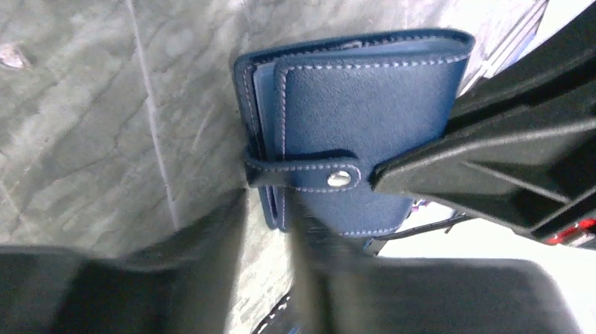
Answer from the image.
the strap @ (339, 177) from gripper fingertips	3.8 cm
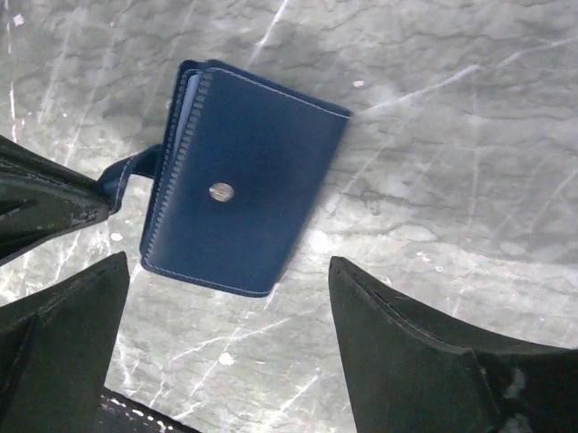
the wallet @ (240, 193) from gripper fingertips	4.1 cm
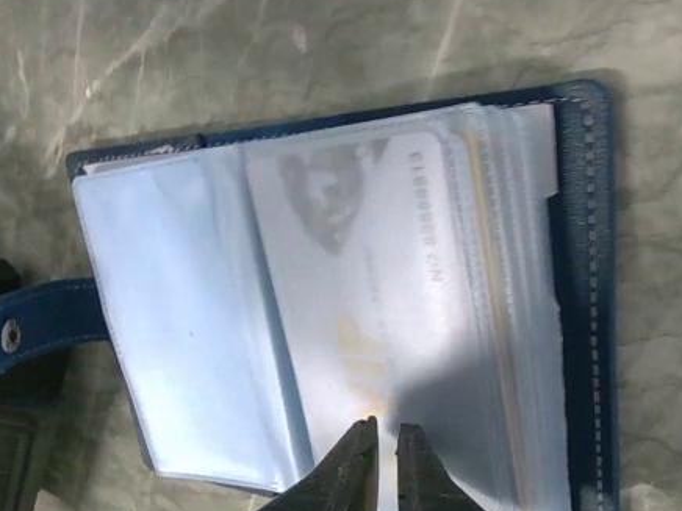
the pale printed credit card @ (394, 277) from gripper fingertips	3.5 cm
